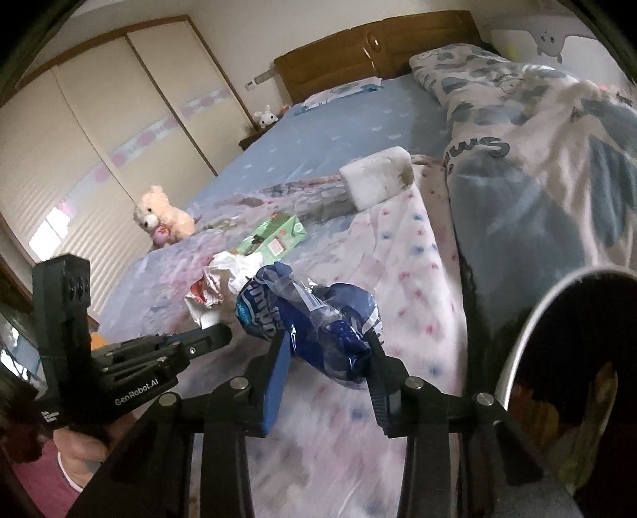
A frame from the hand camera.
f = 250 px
Q: Which one is farther, camera-wise: point x=317, y=144 or point x=274, y=406?
A: point x=317, y=144
Q: Order point x=331, y=70 and point x=219, y=150 by distance to the camera: which is closest?
A: point x=331, y=70
Q: Measure the straight-line distance from point x=316, y=87 to point x=317, y=144. In feet, please. Just the number.
A: 4.8
Q: Measure point x=274, y=406 to point x=160, y=138, straight line. In feet, please. Just the number.
A: 6.8
Q: how far point x=219, y=150 from point x=331, y=70
In feet, please. Just the number.
A: 4.0
Q: What is the distance between the camera and point x=160, y=138 in feet? Just the number.
A: 4.4
